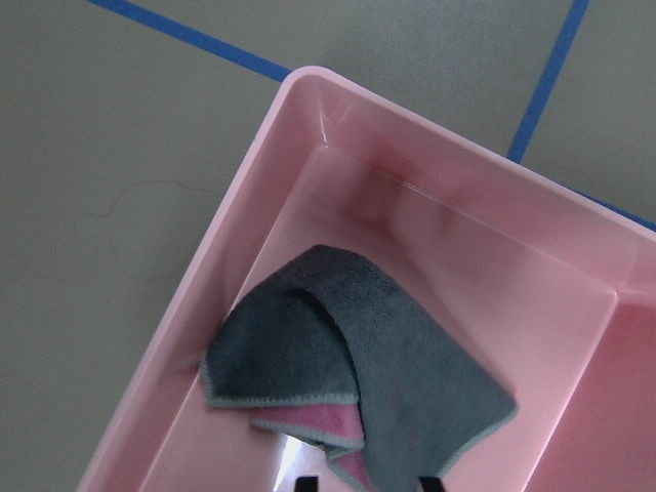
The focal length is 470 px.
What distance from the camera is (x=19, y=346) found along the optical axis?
311mm

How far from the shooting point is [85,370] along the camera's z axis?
311mm

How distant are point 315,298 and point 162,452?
0.481ft

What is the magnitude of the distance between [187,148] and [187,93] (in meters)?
0.04

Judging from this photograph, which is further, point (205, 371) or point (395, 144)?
point (205, 371)

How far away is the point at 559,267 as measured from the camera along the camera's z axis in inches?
12.00

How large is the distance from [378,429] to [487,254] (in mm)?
129

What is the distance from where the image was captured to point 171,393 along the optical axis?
0.889 ft

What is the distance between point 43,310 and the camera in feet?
1.02

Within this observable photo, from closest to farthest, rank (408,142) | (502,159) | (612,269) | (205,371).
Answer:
(502,159) → (408,142) → (612,269) → (205,371)

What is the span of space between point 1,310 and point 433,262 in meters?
0.28

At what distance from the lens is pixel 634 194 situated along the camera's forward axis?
0.31 metres

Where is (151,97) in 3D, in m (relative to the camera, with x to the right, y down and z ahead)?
(-0.117, -0.097, 0.312)

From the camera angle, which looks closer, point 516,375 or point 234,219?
point 234,219

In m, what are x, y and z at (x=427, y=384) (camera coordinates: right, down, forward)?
(0.061, 0.087, 0.295)

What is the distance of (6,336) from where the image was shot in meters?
0.31

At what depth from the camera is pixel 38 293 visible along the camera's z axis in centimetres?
31.2

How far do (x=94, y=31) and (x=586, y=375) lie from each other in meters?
0.39

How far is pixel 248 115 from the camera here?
311mm

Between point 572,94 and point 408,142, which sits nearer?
point 408,142

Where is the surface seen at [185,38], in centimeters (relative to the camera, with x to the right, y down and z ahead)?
(-9.5, -13.6, 31.3)

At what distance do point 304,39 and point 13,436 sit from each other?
0.32 metres

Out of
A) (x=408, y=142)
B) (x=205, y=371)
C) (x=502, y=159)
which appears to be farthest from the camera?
(x=205, y=371)
